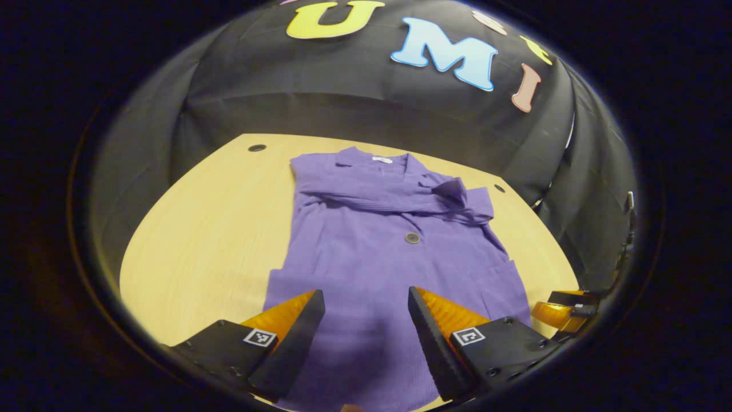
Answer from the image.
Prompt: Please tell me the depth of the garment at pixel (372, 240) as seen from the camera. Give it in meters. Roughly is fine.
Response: roughly 0.26 meters

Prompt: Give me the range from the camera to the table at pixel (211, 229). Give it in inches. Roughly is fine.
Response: roughly 8 inches

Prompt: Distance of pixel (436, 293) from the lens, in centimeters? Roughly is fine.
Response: roughly 21 centimeters

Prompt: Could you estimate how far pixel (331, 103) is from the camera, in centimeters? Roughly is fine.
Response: roughly 52 centimeters

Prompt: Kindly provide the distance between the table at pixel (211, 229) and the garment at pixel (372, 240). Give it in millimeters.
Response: roughly 259 millimeters

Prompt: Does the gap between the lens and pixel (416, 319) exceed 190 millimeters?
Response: no

